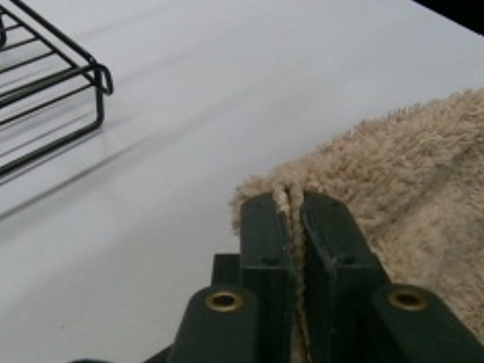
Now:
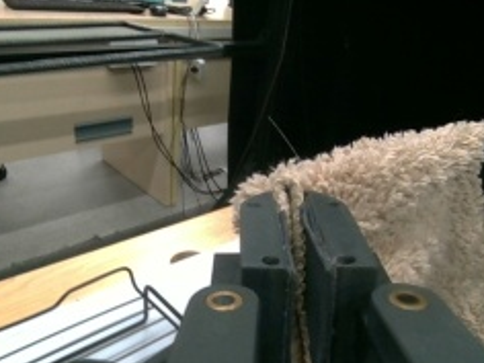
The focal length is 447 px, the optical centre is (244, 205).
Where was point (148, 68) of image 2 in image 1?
out of view
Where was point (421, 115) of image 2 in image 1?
out of view
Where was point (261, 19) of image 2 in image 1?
out of view
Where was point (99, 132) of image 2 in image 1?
out of view
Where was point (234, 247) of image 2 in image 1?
out of view
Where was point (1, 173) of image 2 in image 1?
out of view
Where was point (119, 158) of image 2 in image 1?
out of view
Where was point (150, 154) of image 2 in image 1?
out of view
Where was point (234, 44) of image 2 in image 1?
out of view
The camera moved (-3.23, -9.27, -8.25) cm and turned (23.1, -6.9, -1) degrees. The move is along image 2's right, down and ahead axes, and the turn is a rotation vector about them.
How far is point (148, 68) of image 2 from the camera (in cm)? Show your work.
Same point in image 1: out of view, so can't triangulate
Depth by eye ≈ 155.1 cm
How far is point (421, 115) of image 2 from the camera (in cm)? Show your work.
Same point in image 1: out of view, so can't triangulate
Depth by eye ≈ 135.2 cm
